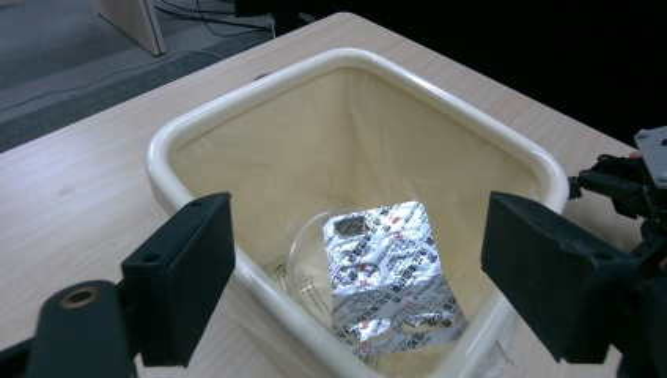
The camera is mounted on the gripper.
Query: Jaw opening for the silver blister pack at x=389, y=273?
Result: Approximately 5.6 cm
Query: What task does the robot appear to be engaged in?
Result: Placing or retrieving items in a container
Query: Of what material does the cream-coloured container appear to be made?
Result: Smooth plastic
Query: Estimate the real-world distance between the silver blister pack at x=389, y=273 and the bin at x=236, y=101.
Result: Approximately 11.7 cm
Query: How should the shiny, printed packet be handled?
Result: Grip it gently by its edges
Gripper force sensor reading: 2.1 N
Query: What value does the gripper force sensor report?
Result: The gripper force sensor reports 2.1 N.
